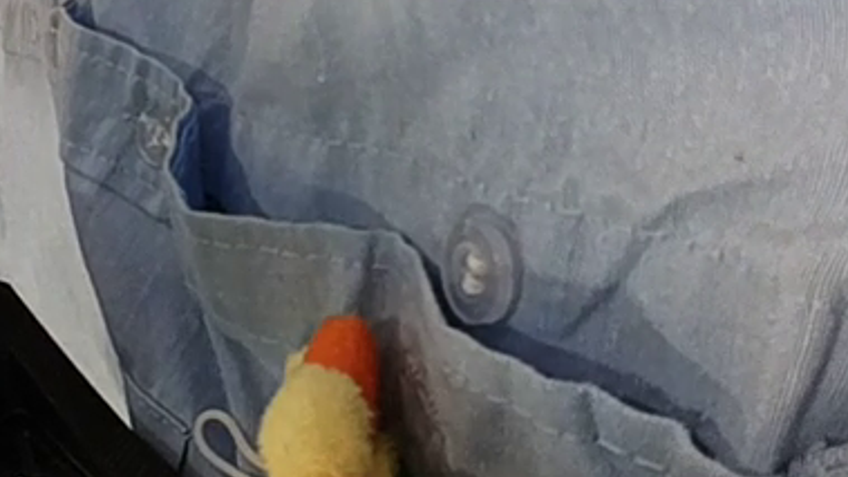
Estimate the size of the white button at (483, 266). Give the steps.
True span: about 1.2 cm
Opposite edges: (477, 322), (491, 209)
Span in the image = sqrt((491 - 477)^2 + (322 - 209)^2) = 114 px
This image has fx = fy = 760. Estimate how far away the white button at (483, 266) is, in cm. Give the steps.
Depth = focal length * true span / span in the image = 760 * 1.2 / 114 = 8.0 cm
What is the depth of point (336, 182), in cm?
9.5
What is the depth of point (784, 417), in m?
0.05
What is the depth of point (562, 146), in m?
0.06
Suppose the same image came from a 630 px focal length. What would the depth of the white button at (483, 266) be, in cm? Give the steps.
Depth = focal length * true span / span in the image = 630 * 1.2 / 114 = 6.6 cm
